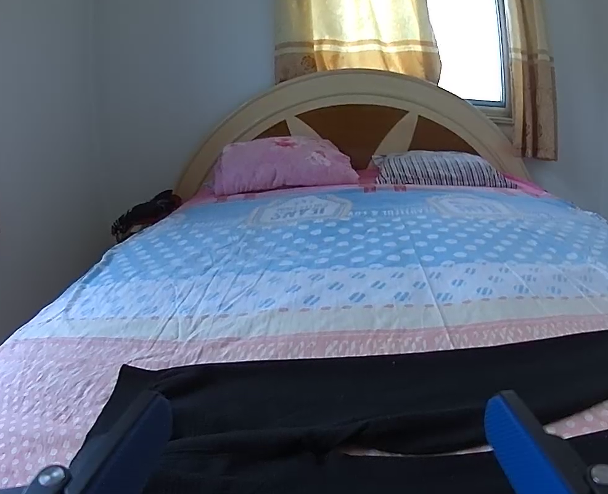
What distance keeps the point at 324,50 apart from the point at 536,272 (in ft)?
5.22

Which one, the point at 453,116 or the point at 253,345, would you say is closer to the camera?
the point at 253,345

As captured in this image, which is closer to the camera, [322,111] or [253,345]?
[253,345]

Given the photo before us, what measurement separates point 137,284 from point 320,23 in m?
1.64

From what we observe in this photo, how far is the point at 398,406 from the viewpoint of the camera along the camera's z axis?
13.90 inches

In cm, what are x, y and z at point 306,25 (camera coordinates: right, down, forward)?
(-0.4, -115.4, 172.1)

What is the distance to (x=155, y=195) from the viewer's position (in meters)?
2.09

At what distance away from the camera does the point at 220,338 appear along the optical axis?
1.734ft

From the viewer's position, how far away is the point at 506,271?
26.18 inches

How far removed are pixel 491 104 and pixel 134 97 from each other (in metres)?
2.03

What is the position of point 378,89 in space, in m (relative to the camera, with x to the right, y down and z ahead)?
(0.364, -0.807, 1.782)

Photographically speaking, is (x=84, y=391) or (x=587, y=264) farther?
(x=587, y=264)

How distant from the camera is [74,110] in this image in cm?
170.7

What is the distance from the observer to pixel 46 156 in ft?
4.93

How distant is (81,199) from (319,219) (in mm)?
1453

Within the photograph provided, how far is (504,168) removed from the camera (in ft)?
5.95

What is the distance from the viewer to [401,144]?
6.107ft

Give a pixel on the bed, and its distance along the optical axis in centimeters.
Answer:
(368, 267), 72.7 centimeters
